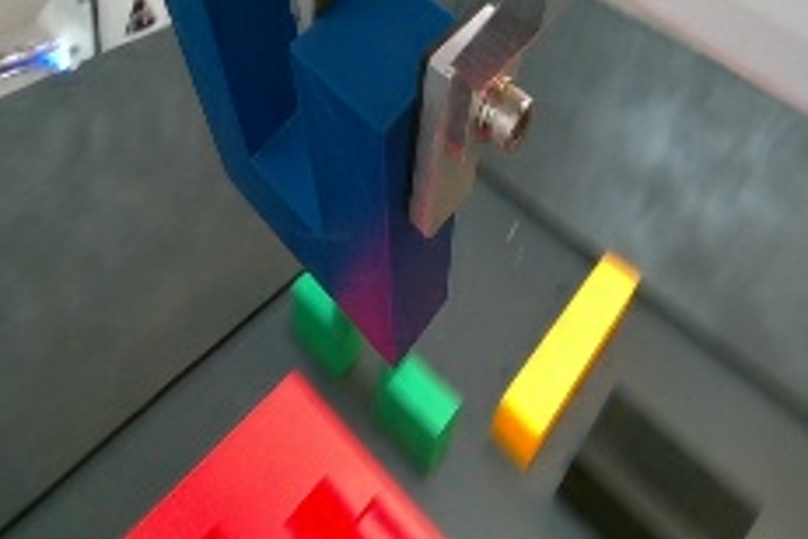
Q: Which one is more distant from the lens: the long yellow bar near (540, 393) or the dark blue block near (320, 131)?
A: long yellow bar
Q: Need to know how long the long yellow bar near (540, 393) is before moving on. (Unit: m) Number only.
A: 0.201
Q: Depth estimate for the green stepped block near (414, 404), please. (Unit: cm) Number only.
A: 42.4
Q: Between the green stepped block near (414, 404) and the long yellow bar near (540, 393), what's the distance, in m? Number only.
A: 0.109
